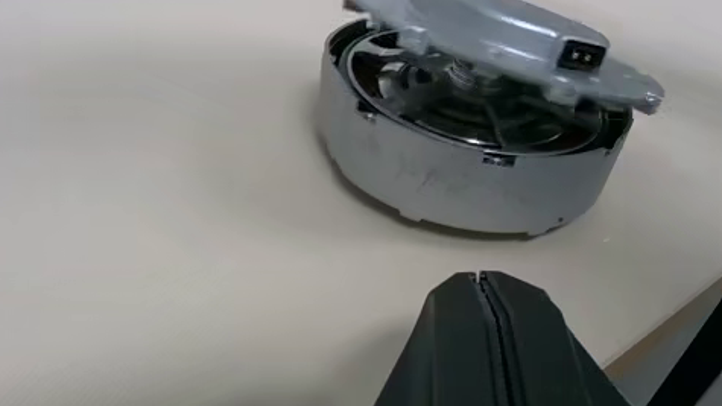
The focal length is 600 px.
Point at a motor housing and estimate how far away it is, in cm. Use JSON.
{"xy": [459, 172], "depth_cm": 14.1}
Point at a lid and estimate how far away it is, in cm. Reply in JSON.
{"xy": [496, 35], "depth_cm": 15.0}
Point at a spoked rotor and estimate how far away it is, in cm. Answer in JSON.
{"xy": [475, 104], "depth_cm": 14.9}
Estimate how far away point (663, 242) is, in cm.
17.0
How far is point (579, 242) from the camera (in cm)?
16.5
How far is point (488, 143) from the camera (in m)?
0.145
